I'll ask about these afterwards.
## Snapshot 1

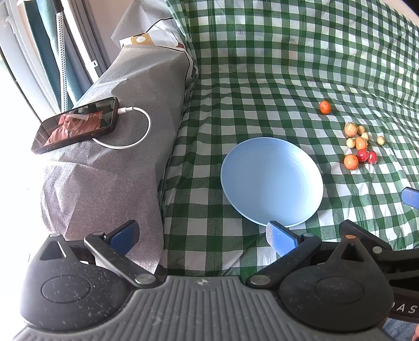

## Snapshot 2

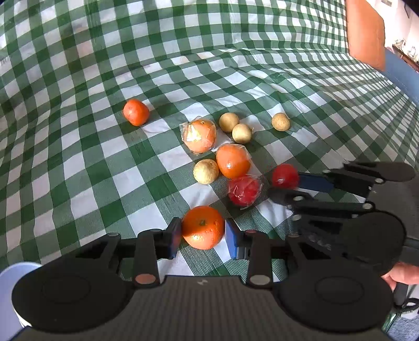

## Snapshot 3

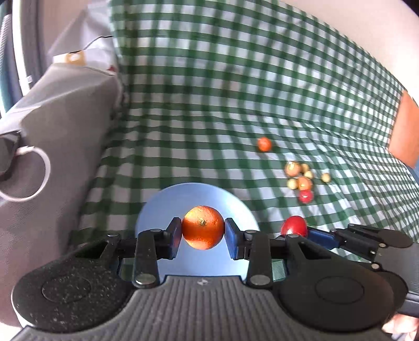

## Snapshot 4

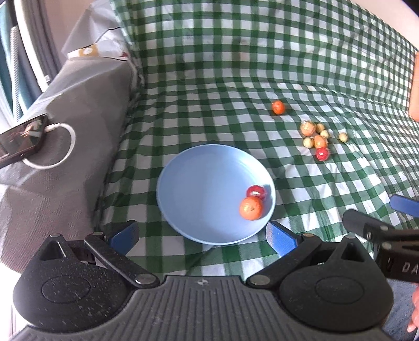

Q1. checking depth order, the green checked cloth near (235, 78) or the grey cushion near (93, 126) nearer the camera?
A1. The grey cushion, by the look of it.

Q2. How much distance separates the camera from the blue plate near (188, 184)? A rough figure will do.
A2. Its depth is about 34 centimetres.

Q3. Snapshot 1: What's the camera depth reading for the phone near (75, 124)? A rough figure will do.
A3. Estimated at 23 centimetres.

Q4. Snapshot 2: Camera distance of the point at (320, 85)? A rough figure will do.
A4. About 35 centimetres from the camera.

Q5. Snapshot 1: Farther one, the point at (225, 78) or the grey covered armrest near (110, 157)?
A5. The point at (225, 78), I'd say.

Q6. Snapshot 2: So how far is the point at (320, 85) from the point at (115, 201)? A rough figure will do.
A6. Around 45 centimetres, point to point.

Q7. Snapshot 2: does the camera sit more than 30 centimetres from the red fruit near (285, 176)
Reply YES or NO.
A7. NO

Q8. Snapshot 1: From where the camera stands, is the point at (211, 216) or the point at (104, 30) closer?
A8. Should be the point at (211, 216).

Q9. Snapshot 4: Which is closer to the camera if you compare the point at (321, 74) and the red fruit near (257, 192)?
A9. Looks like the red fruit near (257, 192).

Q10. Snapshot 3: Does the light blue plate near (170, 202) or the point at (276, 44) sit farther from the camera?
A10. The point at (276, 44) is more distant.

